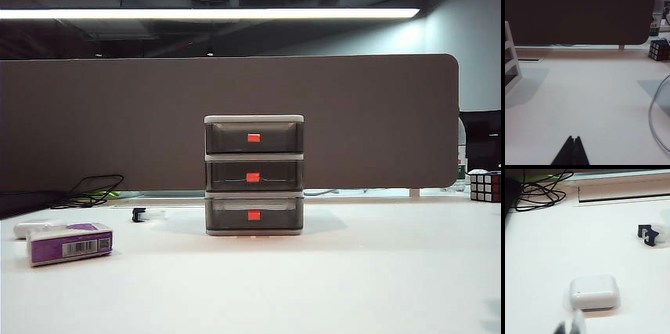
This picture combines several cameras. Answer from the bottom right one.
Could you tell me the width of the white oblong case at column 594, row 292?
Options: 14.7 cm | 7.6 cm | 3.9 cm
3.9 cm
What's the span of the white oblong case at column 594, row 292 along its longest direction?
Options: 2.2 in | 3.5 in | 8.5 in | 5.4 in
2.2 in
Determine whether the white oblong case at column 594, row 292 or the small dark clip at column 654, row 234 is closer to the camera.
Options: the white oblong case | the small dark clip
the white oblong case
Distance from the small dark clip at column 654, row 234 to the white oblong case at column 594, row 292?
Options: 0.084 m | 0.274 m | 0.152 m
0.152 m
